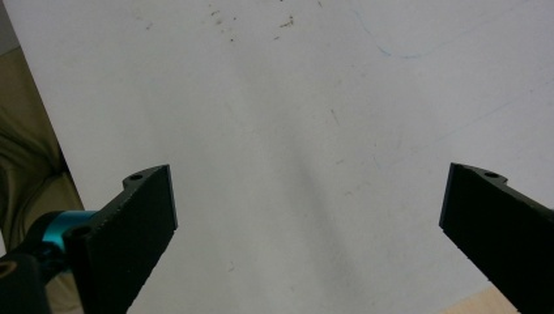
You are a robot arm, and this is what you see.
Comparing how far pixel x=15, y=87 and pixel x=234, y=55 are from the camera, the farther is pixel x=15, y=87.
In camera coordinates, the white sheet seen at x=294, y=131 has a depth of 25.1cm.
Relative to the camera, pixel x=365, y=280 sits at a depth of 23.4cm.
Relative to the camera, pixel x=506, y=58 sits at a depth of 24.6cm.
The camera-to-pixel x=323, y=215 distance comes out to 24.2cm.
